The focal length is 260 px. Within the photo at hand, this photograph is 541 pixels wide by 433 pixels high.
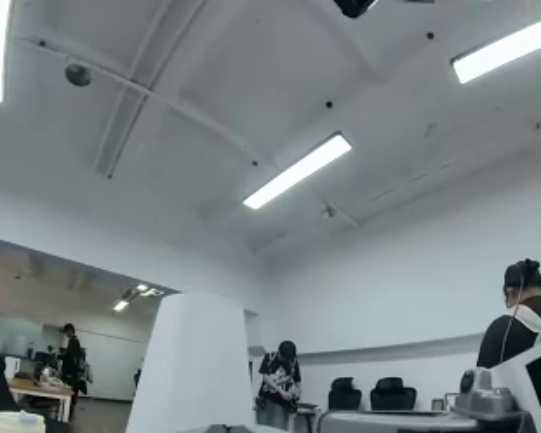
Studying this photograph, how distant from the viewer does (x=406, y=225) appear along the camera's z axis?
2996mm

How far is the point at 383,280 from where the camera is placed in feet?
9.412

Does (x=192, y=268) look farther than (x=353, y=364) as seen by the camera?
Yes

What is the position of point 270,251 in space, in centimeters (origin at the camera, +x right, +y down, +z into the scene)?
(0.6, 52.8, 408.8)

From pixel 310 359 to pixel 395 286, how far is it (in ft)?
4.571

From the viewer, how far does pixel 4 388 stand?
1.133 meters

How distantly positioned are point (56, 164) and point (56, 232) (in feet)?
2.820

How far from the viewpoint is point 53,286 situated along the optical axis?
4.319m

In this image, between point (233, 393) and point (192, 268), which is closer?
point (233, 393)

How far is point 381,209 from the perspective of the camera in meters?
3.268

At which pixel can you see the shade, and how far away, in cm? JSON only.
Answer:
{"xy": [188, 366], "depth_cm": 22.1}

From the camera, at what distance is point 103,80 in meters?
2.175

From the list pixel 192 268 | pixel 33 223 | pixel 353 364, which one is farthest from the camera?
pixel 192 268

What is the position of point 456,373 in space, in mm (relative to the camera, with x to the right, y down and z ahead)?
(1846, 1320, 1977)

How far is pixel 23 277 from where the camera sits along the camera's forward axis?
400.5cm

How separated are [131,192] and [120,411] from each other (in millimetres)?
4754

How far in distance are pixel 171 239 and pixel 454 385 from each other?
3.542 meters

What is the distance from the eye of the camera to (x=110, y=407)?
4.024 m
